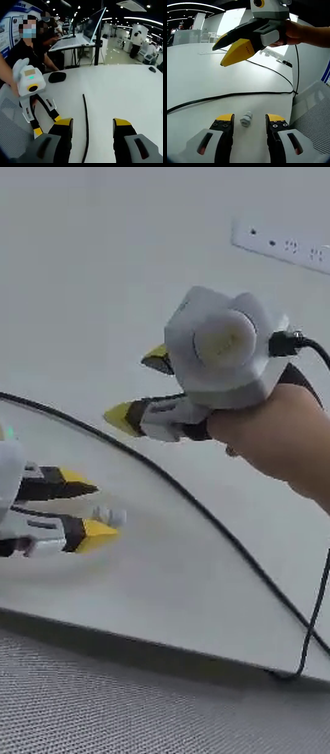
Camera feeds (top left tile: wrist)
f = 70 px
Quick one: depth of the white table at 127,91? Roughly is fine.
29 cm.
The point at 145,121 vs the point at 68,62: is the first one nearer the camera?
Yep.
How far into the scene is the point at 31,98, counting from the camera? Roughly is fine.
15 cm.
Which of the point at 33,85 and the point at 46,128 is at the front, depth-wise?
The point at 33,85.
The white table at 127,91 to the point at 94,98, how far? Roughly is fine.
17 cm.
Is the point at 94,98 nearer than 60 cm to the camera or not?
Yep.
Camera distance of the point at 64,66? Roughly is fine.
157 cm.
